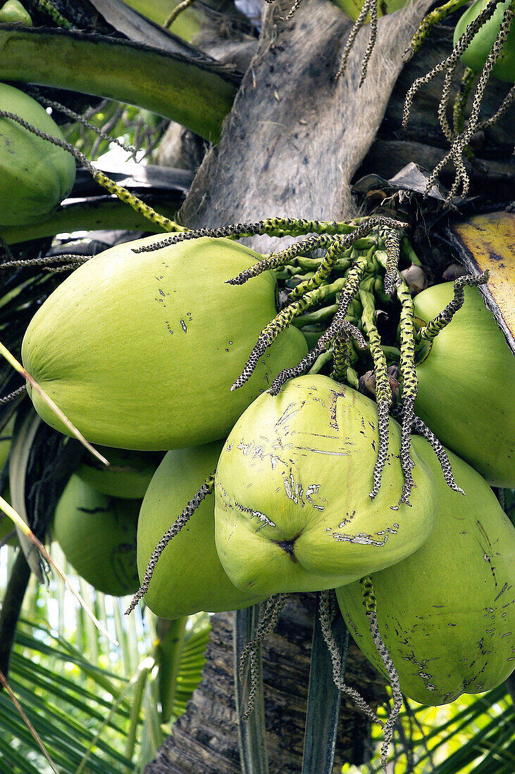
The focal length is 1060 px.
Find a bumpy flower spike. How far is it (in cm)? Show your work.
Location: (406, 385)
Opposite edges: (404, 281), (406, 504)
Span in the image = sqrt((406 - 404)^2 + (504 - 281)^2) = 223 px
Physical span: about 18.2 cm
Depth = focal length * physical span / span in the image = 1060 * 18.2 / 223 = 86.5 cm
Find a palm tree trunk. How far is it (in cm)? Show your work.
Location: (282, 701)
Opposite edges: (145, 771), (363, 657)
Span in the image = sqrt((363 - 145)^2 + (771 - 657)^2) = 246 px
Physical span: about 30.9 cm
Depth = focal length * physical span / span in the image = 1060 * 30.9 / 246 = 133.1 cm
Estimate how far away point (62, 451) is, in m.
1.393
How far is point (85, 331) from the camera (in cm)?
89.6
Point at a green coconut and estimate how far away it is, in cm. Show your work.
Location: (156, 345)
Opposite edges: (33, 374), (275, 312)
Span in the image = sqrt((275 - 33)^2 + (374 - 312)^2) = 250 px
Physical span: about 21.5 cm
Depth = focal length * physical span / span in the image = 1060 * 21.5 / 250 = 91.2 cm
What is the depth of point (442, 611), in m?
0.918
